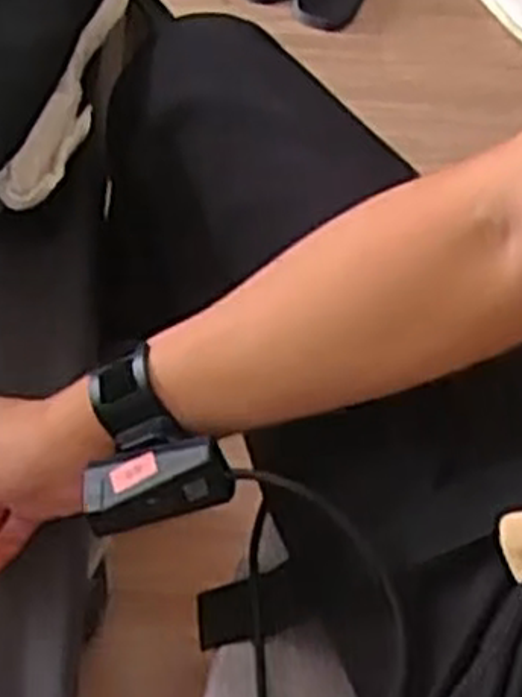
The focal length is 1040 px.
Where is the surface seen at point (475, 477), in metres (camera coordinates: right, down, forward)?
(0.095, 0.056, 0.486)

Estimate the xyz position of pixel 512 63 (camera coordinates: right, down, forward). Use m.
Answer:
(0.339, -0.384, 1.389)

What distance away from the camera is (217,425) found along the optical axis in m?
0.530

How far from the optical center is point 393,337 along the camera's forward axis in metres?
0.479

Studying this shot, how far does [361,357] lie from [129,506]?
0.134m

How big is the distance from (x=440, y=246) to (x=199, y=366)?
0.430ft

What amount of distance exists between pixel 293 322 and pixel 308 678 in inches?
8.34

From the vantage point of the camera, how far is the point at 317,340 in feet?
1.597

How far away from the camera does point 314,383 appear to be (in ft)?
1.634

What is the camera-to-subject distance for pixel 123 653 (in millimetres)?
993

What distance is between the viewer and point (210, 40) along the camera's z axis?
2.228ft

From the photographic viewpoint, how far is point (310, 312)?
19.00 inches

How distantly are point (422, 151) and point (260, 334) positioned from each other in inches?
36.10

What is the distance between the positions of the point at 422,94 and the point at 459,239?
97.2 centimetres

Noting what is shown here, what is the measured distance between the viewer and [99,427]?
0.540 m

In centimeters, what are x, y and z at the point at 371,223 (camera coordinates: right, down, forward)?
(5.0, -5.6, 47.1)

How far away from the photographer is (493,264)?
44.6cm
